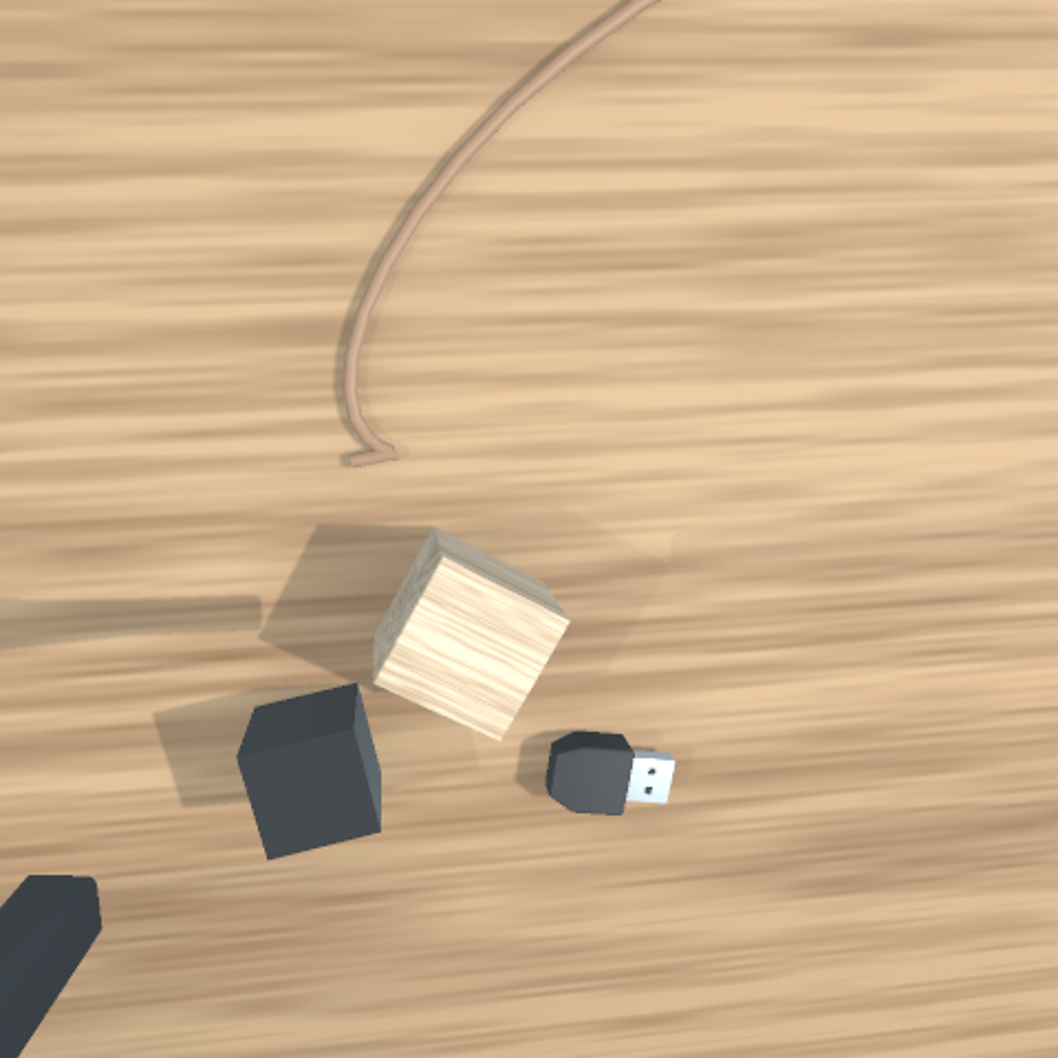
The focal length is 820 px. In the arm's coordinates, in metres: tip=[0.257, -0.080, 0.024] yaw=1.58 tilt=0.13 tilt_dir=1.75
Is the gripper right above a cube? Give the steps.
Cube: at (466, 635)
Spot straight below the gripper: (487, 651)
Offset right in the picture: about -0.004 m
Offset up in the picture: about 0.003 m
Picture right, in the arm's axes = (cos(yaw), sin(yaw)) = (cos(1.58), sin(1.58)) = (-0.009, 1.000)
Picture up, in the arm's axes = (-sin(yaw), cos(yaw)) = (-1.000, -0.009)
Move = offset right * picture right + offset up * picture up = -0.004 * (-0.009, 1.000) + 0.003 * (-1.000, -0.009) = (-0.003, -0.004) m
New position = tip + move = (0.257, -0.080) + (-0.003, -0.004) = (0.254, -0.084) m
Distance to move = sqrt((-0.003)^2 + (-0.004)^2) = 0.005 m
Lined up (within 0.02 m)? 0.005 < 0.02, so yes
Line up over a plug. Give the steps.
Plug: at (605, 774)
Spot straight below the gripper: (487, 651)
Offset right in the picture: about 0.032 m
Offset up in the picture: about -0.040 m
Picture right, in the arm's axes = (cos(yaw), sin(yaw)) = (cos(1.58), sin(1.58)) = (-0.009, 1.000)
Picture up, in the arm's axes = (-sin(yaw), cos(yaw)) = (-1.000, -0.009)
Move = offset right * picture right + offset up * picture up = 0.032 * (-0.009, 1.000) + (-0.040) * (-1.000, -0.009) = (0.040, 0.032) m
New position = tip + move = (0.257, -0.080) + (0.040, 0.032) = (0.297, -0.048) m
Distance to move = sqrt(0.040^2 + 0.032^2) = 0.051 m
Lined up before moving (within 0.02 m)? 0.051 >= 0.02, so no
